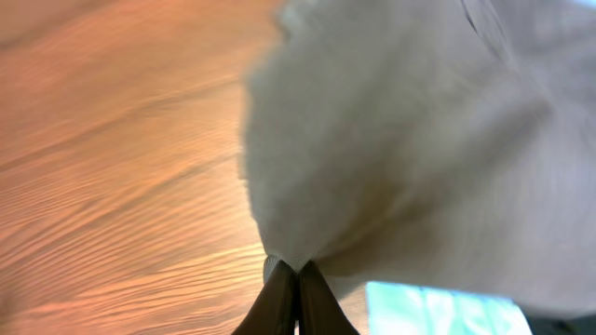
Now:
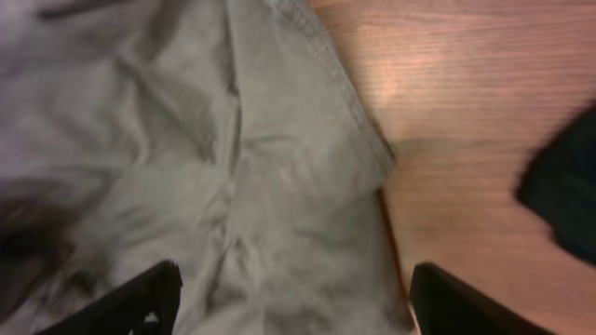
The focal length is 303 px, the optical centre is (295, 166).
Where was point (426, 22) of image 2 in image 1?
[173, 110]
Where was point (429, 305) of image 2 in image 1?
on the gripper
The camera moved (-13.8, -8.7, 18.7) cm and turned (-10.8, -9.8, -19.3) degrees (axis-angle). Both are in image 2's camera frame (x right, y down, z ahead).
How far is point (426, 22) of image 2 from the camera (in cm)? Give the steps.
In image 1: (173, 110)
Lens distortion: small
Corrected for the turn = (173, 110) rotated by (10.8, 9.8, 19.3) degrees = (258, 23)
Parallax in x = 258 - 426 = -168 px
Pixels from centre = 258 - 295 = -37 px
Depth = (focal length × move right - pixels from centre × move ahead) / parallax = (303 × (-13.8) - (-37) × 18.7) / (-168) = (-4181.4 - (-691.9)) / (-168) = -3489.5 / (-168) = 20.8 cm
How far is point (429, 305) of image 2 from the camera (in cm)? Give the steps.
In image 1: it moves with the camera, so can't triangulate
Depth ≈ 8.2 cm
